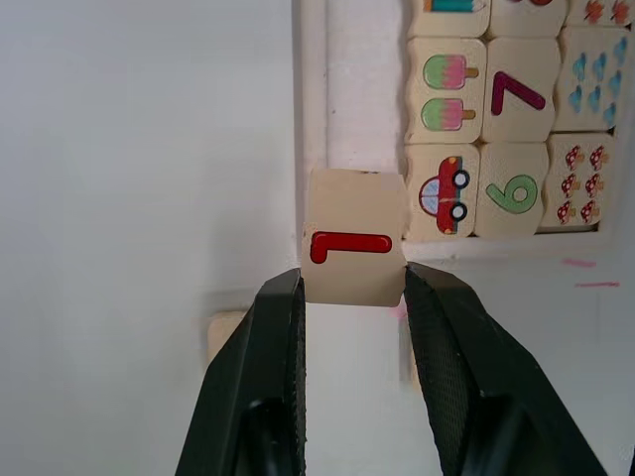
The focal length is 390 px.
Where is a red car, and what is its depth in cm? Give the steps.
Location: (440, 193)
Endpoints: (441, 231), (447, 158)
Apparent size = sqrt((447 - 441)^2 + (231 - 158)^2) = 73 px
Actual size ≈ 2.7 cm
Depth = focal length * actual size / apparent size = 390 * 2.7 / 73 = 14.4 cm
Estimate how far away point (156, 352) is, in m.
0.147
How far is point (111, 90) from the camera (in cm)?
12.5
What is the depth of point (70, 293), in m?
0.138
